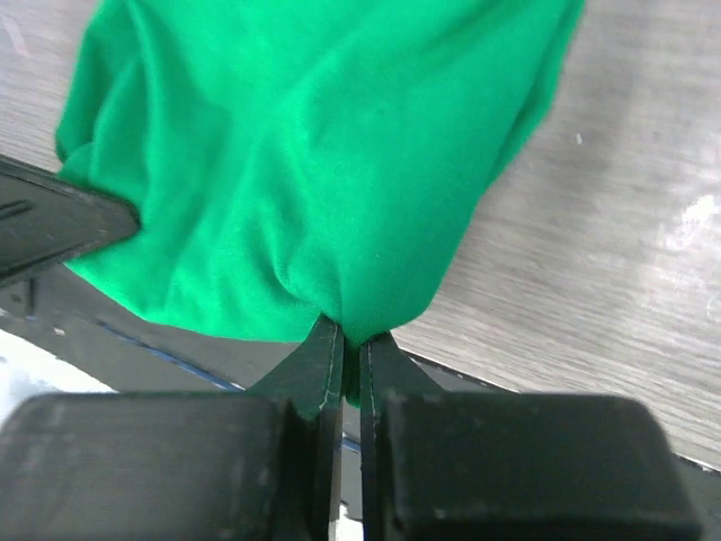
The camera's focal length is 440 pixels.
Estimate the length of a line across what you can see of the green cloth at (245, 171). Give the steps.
Actual size ≈ 19.0 cm
Edges: (60, 171), (500, 171)
Apparent size = 500 - 60 = 440 px
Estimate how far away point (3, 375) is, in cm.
34.7
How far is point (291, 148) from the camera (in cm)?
17.6
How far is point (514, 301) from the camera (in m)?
0.18
